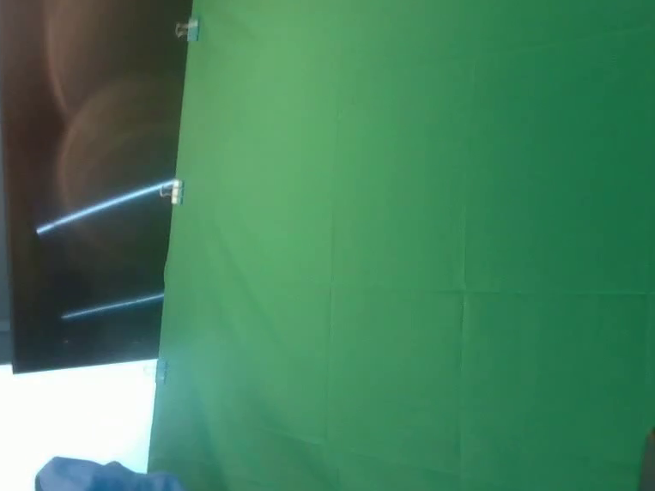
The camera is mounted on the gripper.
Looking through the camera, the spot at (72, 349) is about 1.362 m away.
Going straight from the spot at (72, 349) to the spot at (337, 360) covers 0.663 m.
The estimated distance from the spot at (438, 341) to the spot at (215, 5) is 0.573 m.
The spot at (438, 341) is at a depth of 0.769 m.
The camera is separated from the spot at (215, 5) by 1.074 m.
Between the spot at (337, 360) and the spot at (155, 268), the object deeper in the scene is the spot at (155, 268).
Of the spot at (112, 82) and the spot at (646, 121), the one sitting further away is the spot at (112, 82).
